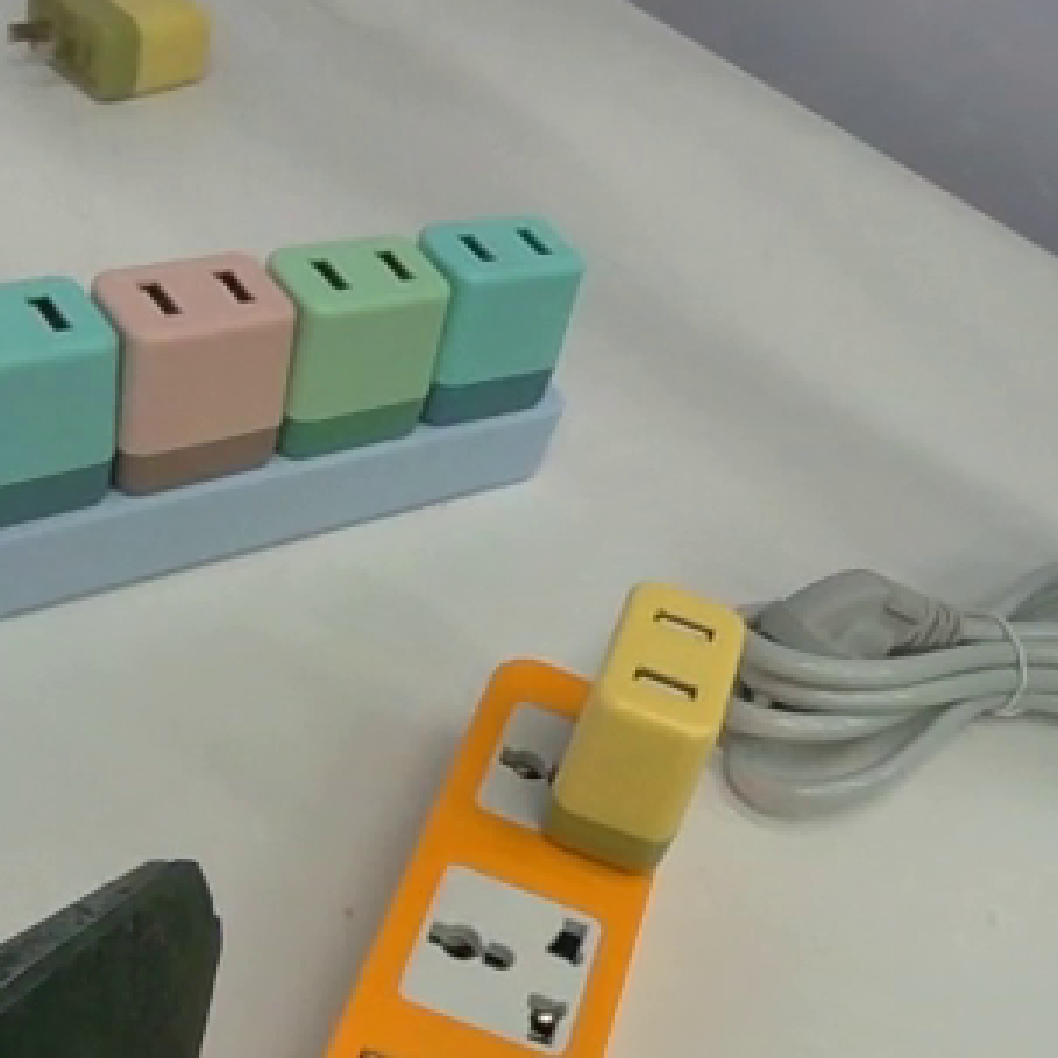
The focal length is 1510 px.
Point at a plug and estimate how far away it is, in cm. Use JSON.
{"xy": [113, 22], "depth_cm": 48.6}
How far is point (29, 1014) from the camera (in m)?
0.105
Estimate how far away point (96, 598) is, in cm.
35.8
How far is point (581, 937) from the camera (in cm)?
30.3
